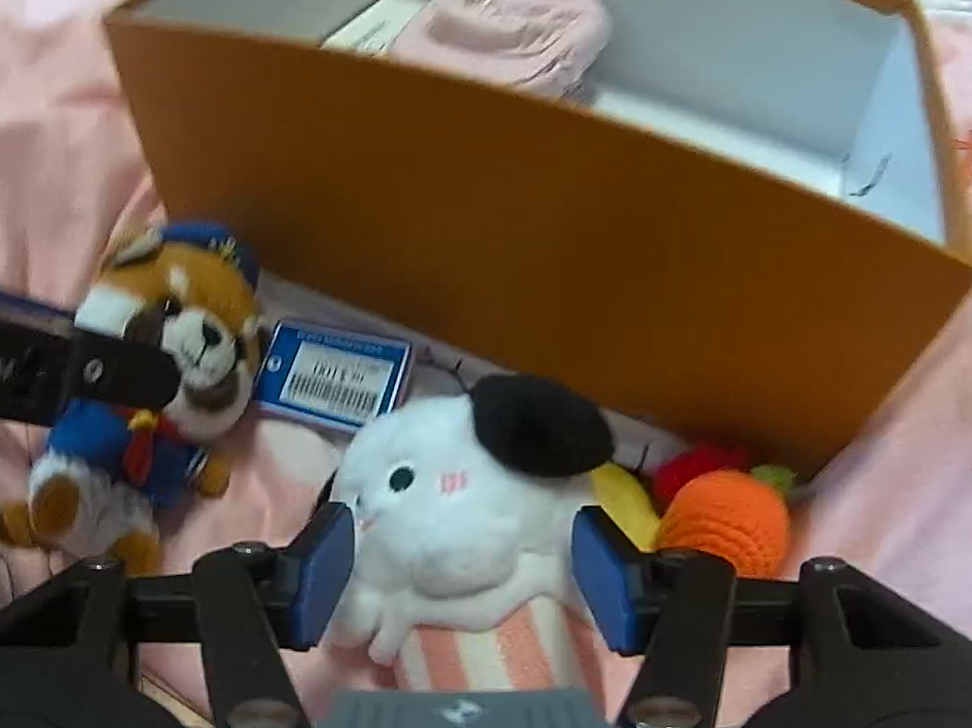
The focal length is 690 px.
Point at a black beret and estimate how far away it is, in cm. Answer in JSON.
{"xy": [541, 426], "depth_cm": 17.7}
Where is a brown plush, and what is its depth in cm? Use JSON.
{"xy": [204, 328], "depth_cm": 20.1}
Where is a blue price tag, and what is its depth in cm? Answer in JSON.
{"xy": [336, 374], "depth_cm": 25.0}
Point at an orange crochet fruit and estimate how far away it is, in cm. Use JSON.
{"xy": [729, 519], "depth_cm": 19.8}
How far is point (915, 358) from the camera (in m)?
0.17
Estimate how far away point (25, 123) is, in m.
0.26
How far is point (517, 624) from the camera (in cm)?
16.1
